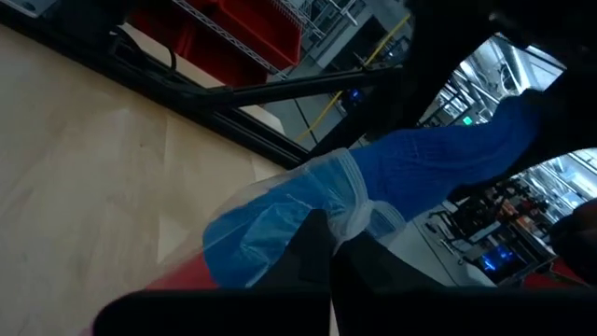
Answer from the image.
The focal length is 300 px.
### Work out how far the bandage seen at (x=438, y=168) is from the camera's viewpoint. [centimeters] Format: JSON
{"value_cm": 12.1}

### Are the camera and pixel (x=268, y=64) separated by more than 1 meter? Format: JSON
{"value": true}

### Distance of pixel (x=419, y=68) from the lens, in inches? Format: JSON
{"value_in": 5.4}

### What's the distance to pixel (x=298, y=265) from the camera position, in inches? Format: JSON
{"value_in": 2.6}

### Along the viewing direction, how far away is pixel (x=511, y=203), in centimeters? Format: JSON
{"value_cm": 409.4}

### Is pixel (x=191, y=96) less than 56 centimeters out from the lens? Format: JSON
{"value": true}

